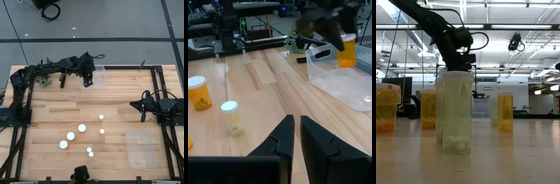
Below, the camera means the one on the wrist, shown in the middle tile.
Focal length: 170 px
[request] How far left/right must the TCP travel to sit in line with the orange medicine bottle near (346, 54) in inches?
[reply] Estimate: 5.2 inches right.
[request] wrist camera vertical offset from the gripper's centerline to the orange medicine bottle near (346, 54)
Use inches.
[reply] Estimate: 0.3 inches up.
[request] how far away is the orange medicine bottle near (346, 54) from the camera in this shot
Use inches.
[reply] About 14.7 inches.
